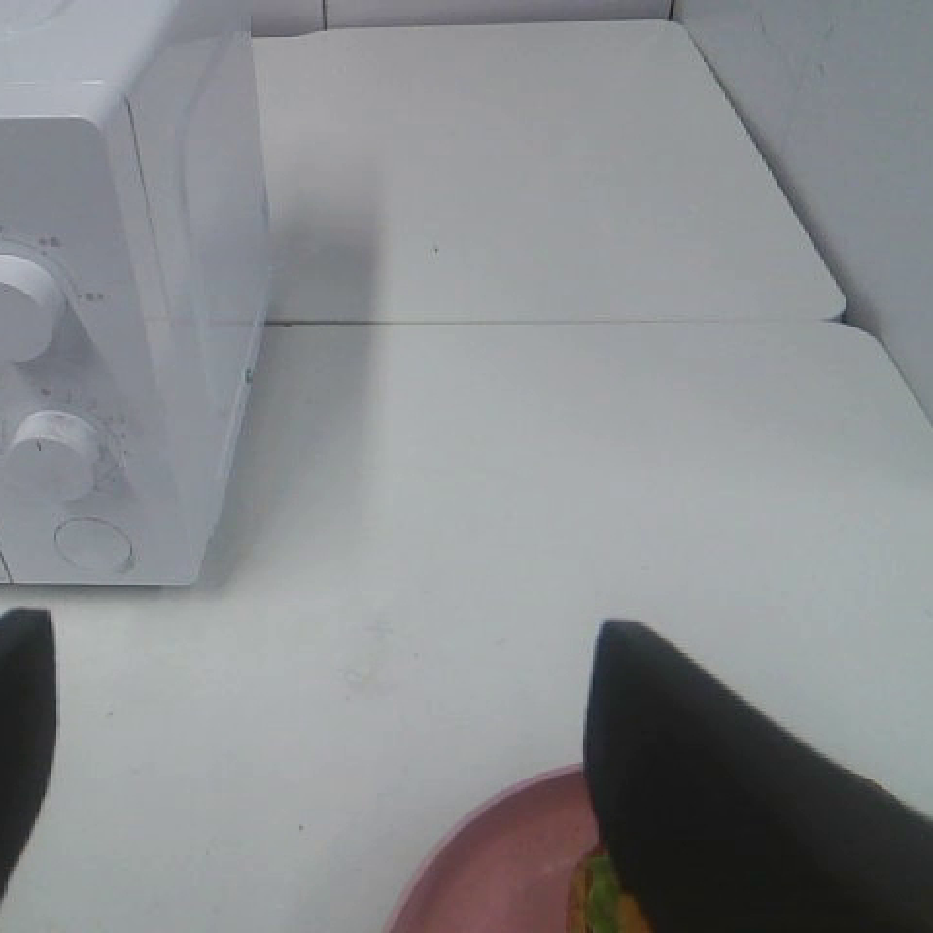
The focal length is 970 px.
Is the microwave at (x=166, y=292) on the left or right of the gripper as seen in the photo?
Left.

Is the plate at (x=486, y=863) on the left or right of the gripper as seen in the photo?
Right.

In the direction the gripper is pointing, how far off is the plate at (x=486, y=863), in cm? A rough figure will do.
~18 cm.

in gripper frame, up/down to the plate at (x=486, y=863), in cm? A rough figure will do.
Down: 21 cm.

By how much should the gripper move forward to bring its tips level with the microwave at (x=166, y=292), in cm? A rough figure will do.
~29 cm.

